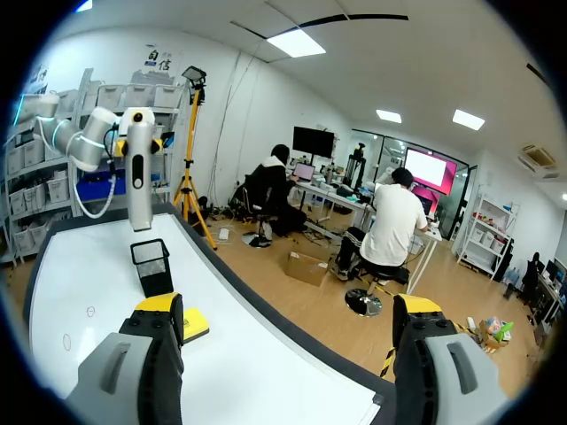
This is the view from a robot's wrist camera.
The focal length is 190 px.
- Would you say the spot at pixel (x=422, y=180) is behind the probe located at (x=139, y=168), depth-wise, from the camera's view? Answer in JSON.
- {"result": true}
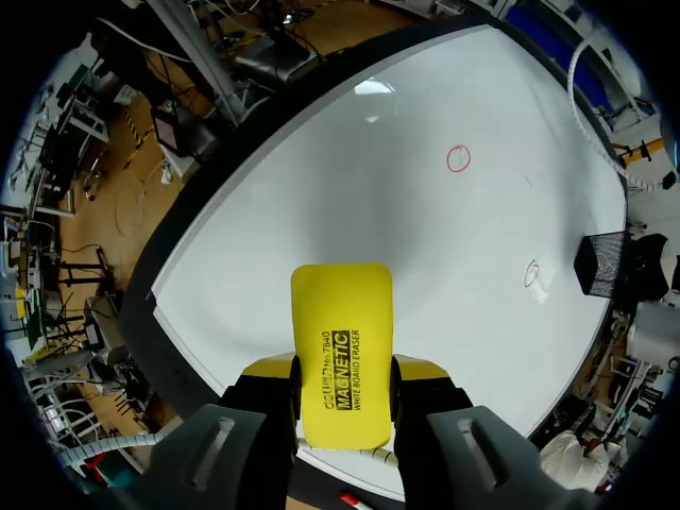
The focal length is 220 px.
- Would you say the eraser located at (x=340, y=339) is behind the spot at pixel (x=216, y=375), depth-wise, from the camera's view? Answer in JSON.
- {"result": false}
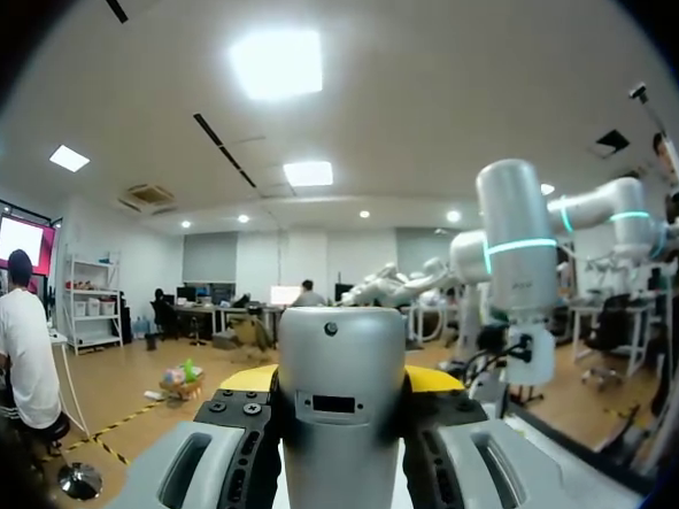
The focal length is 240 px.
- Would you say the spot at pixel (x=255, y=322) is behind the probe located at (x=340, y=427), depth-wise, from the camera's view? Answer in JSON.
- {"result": true}
